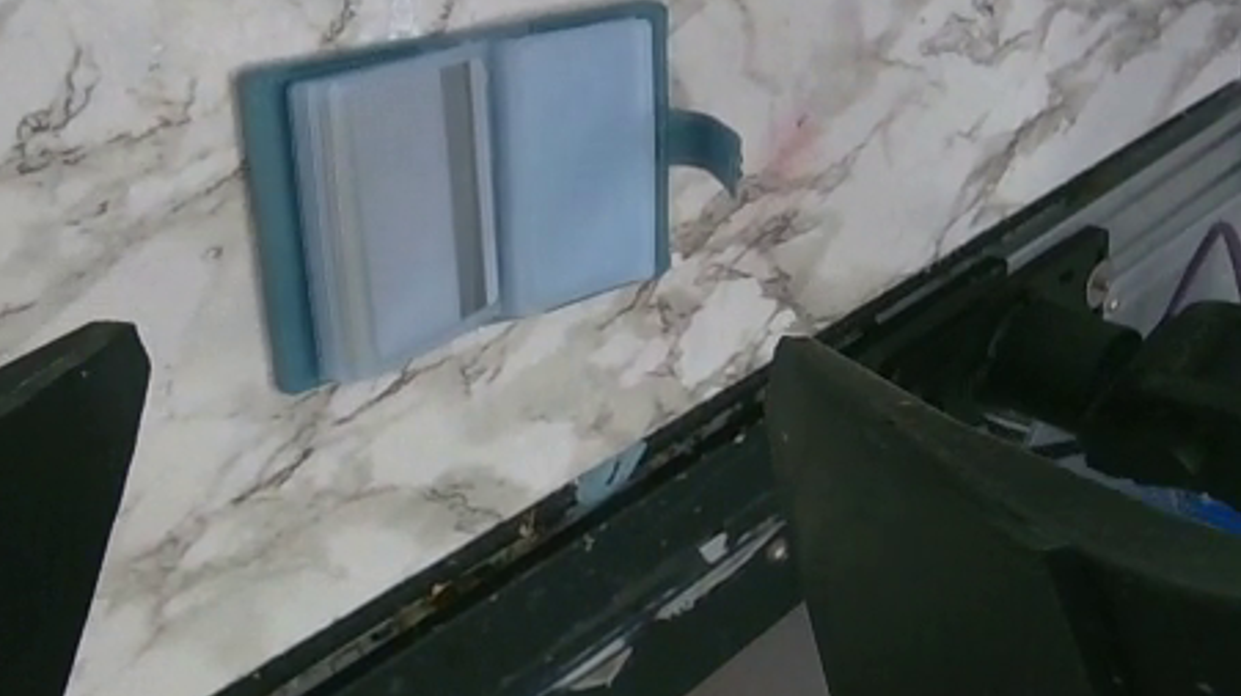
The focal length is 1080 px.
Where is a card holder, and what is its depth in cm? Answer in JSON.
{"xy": [447, 185], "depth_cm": 34.2}
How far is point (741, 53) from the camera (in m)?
0.419
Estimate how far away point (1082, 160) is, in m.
0.598
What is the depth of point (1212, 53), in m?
0.657
